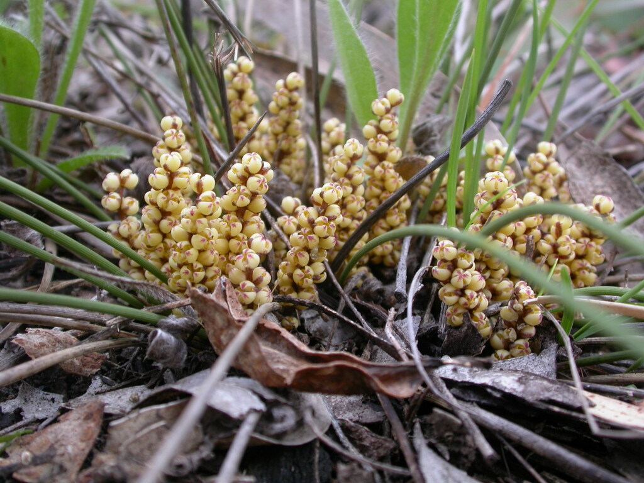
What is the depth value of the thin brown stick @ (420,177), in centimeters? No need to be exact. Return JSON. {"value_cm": 19}
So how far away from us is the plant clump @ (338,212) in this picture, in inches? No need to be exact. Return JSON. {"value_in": 7}
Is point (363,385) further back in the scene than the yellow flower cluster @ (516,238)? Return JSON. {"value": false}
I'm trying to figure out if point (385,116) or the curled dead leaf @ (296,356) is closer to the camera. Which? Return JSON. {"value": "curled dead leaf @ (296,356)"}
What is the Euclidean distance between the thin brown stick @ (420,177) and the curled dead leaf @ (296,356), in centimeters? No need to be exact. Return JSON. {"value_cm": 5}
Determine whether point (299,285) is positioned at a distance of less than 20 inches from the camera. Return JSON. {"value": true}
